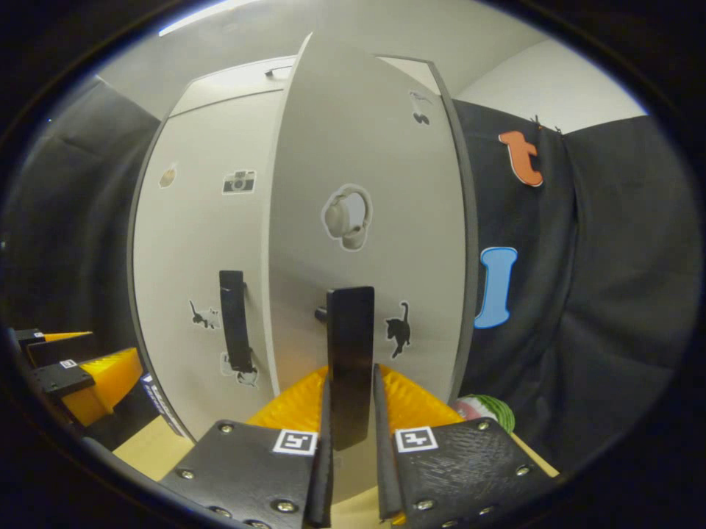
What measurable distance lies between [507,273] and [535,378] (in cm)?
60.0

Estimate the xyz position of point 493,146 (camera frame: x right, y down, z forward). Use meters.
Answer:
(0.462, -0.445, 0.579)

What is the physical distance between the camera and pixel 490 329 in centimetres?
63.0

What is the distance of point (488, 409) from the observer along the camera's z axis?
44.8 centimetres

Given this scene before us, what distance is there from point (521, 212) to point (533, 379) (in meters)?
0.779

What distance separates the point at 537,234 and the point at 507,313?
0.316 metres

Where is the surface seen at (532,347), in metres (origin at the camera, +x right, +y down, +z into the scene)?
(0.668, 0.347, 0.634)

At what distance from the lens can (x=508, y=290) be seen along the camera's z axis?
0.619 meters

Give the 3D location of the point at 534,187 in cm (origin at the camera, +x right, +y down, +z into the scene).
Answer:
(61.6, -30.3, 58.3)

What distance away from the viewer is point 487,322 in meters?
0.626

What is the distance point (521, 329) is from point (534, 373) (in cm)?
32.8

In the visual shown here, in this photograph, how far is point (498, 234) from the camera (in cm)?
60.0

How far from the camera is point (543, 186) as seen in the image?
579 mm

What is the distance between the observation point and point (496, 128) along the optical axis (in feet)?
1.888

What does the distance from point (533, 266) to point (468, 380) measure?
49.2 centimetres

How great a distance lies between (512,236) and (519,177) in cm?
23.9

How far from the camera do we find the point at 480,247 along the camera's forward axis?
0.600 meters

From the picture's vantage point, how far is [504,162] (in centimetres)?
58.2
